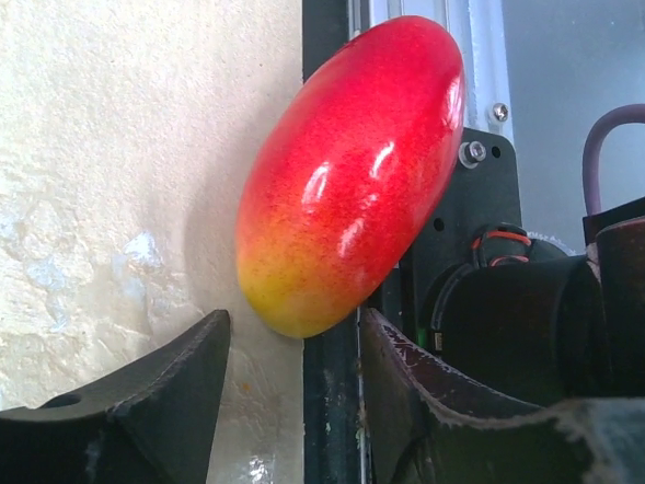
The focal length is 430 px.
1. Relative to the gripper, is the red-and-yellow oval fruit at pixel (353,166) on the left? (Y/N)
N
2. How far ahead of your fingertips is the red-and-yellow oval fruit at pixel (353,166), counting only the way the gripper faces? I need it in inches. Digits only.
0.5
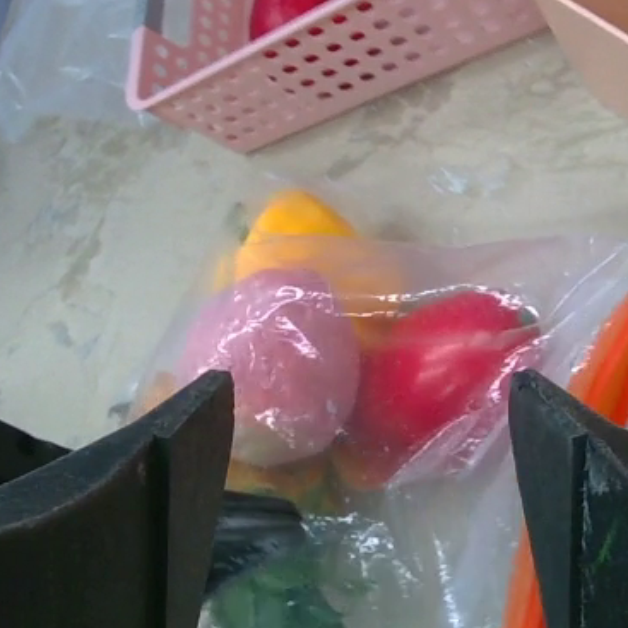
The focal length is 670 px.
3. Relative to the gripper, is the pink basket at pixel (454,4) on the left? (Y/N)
N
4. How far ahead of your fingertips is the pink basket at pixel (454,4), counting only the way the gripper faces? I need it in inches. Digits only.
9.2
